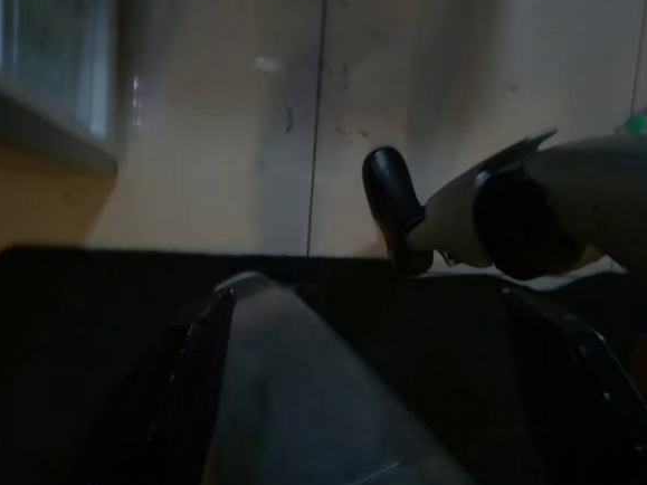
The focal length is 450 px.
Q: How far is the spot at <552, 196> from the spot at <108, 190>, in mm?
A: 483 millimetres
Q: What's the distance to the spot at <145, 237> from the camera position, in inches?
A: 22.0 inches
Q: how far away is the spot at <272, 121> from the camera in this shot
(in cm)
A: 58.7 centimetres
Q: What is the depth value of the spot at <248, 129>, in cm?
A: 58.0 centimetres
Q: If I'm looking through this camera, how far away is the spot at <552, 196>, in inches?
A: 11.4 inches
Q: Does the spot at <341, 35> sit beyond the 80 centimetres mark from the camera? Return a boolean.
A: false
